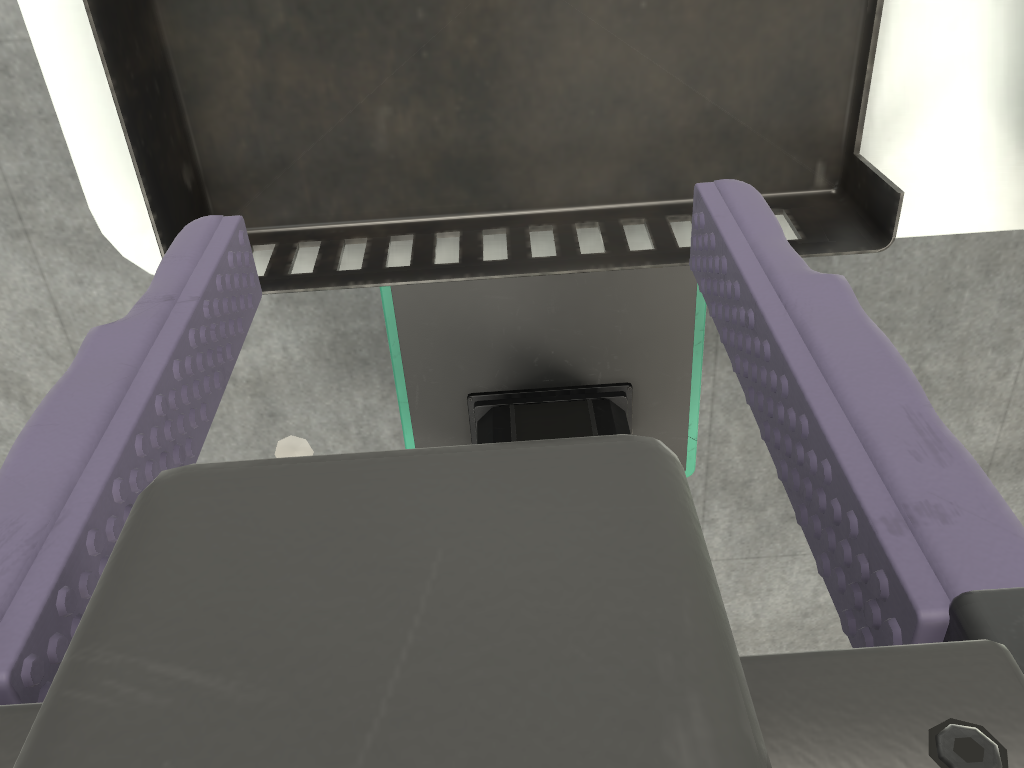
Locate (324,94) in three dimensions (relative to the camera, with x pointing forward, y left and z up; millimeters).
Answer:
(438, 92, 141)

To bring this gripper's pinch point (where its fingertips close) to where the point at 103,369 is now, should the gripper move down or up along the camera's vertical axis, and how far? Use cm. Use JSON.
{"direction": "down", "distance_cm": 2.5}

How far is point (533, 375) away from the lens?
1147 mm

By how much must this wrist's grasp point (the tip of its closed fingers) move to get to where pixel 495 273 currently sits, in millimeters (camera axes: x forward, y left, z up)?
(262, 0, 26)

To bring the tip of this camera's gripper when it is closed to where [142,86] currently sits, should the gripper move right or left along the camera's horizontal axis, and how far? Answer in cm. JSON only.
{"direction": "left", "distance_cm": 15.7}

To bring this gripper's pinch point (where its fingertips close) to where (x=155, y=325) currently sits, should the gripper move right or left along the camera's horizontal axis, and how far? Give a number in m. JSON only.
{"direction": "left", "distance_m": 0.044}

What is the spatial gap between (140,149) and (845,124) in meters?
0.339

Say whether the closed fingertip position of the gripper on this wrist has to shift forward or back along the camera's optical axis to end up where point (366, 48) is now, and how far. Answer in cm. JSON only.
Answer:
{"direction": "forward", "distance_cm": 26.0}

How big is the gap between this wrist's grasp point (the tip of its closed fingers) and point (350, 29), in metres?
0.299

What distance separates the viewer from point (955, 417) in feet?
4.957

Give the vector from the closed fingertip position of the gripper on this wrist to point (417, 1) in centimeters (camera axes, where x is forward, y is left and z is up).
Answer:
(24.9, 3.6, 15.1)

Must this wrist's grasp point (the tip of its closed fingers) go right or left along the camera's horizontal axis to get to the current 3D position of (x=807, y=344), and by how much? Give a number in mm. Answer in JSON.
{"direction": "right", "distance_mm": 45}

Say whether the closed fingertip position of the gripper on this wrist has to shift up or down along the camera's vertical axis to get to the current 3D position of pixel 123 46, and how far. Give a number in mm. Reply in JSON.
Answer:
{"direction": "up", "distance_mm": 117}

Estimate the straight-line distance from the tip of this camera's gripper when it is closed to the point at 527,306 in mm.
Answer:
927

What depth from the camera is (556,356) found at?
1132 millimetres

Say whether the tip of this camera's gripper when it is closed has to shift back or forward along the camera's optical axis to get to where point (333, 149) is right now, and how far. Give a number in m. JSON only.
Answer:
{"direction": "forward", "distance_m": 0.287}

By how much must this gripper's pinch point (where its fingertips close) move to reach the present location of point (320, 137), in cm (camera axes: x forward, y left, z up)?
(28.3, 8.9, 9.7)

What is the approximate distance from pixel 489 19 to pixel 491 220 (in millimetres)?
100

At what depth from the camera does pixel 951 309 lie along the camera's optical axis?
4.570 feet
